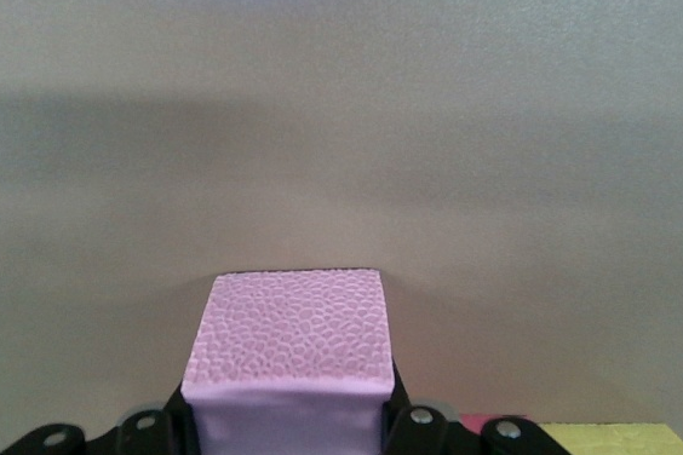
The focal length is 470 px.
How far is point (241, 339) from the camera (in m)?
0.132
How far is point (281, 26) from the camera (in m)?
0.150
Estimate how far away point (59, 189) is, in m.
0.167
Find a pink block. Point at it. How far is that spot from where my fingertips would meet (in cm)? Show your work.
Where the fingertips would meet: at (295, 370), depth ~ 16.4 cm
Pink block: at (287, 386), depth ~ 11.5 cm
Ahead = object depth - fingertip depth = 11.5 - 16.4 = -4.9 cm
Right of the fingertips ~ 0.1 cm
Down from the fingertips ~ -1.4 cm
Distance = sqrt(ahead**2 + right**2 + down**2) = sqrt((-4.9)**2 + 0.1**2 + (-1.4)**2) = 5.1 cm
